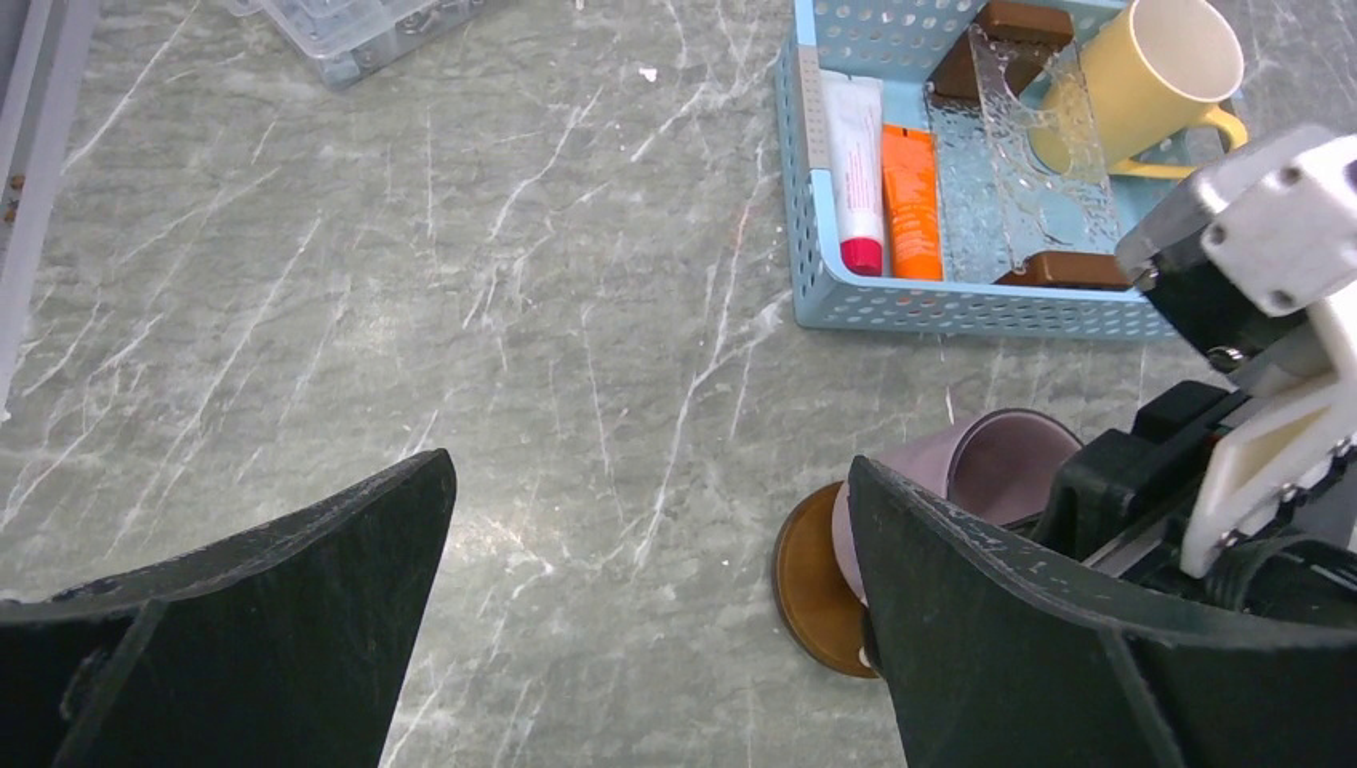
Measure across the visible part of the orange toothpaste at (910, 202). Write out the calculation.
Real size ≈ 3.3 cm
Endpoints: (886, 204), (937, 200)
Size in pixels = √((937 - 886)² + (204 - 200)²) = 51 px
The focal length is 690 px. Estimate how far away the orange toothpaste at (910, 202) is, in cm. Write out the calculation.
Depth = focal length × real size / size in pixels = 690 × 3.3 / 51 = 44.6 cm
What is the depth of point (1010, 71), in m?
0.43
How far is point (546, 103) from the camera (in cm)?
43.5
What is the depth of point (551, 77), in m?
0.44
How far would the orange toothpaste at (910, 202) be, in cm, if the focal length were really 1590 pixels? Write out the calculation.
Depth = focal length × real size / size in pixels = 1590 × 3.3 / 51 = 102.9 cm
